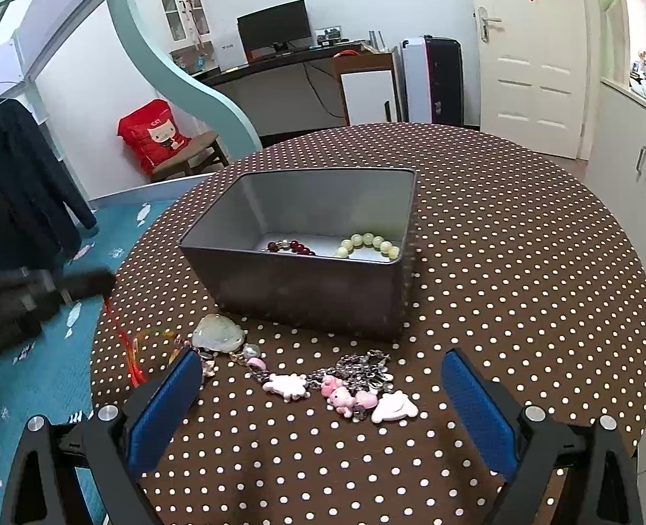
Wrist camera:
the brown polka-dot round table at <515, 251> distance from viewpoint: 21 centimeters.
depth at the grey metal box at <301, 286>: 17 centimeters.
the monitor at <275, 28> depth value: 160 centimeters.
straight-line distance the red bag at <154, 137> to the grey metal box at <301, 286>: 185 centimeters.
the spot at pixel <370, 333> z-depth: 18 centimeters.
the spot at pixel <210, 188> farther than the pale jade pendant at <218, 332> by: 20 centimeters.
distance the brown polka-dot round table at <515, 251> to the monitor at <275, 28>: 219 centimeters.
